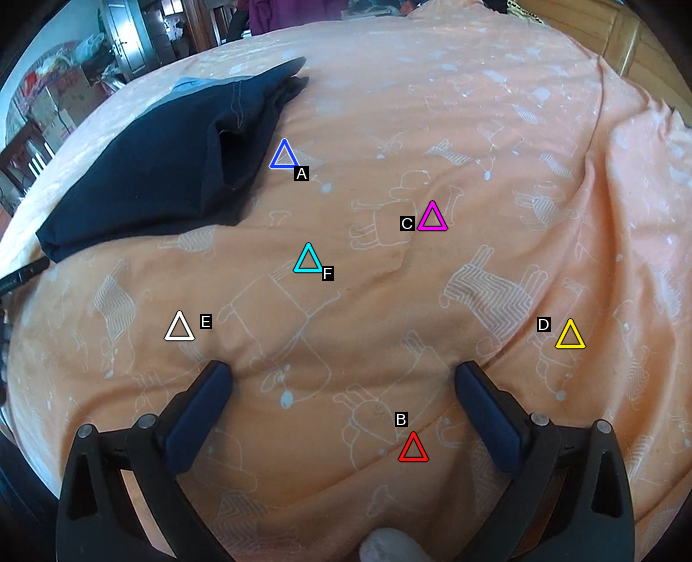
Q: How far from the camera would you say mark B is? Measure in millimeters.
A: Approx. 79 mm.
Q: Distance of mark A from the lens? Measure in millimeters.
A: Approx. 160 mm.
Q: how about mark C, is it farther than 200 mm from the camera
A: No.
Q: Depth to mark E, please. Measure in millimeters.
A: Approx. 103 mm.
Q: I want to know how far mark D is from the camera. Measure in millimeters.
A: Approx. 92 mm.
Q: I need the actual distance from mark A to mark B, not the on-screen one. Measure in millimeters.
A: Approx. 179 mm.
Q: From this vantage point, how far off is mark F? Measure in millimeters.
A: Approx. 116 mm.
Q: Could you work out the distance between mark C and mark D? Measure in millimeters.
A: Approx. 92 mm.
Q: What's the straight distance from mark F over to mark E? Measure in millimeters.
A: Approx. 67 mm.
